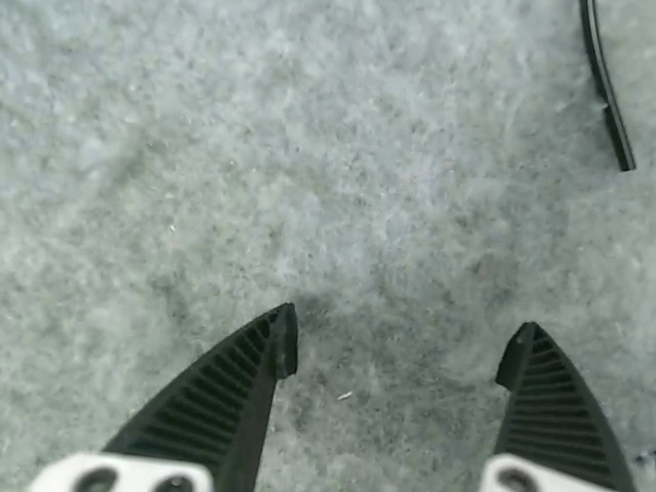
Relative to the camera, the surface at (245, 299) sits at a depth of 12.4 cm.
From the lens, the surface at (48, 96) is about 11.4 cm away.
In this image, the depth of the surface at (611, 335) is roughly 13.8 cm.
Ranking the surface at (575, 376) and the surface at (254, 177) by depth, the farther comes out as the surface at (254, 177).
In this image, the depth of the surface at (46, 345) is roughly 11.8 cm.
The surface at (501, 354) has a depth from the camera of 13.4 cm.
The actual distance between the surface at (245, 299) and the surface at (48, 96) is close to 7.0 cm.
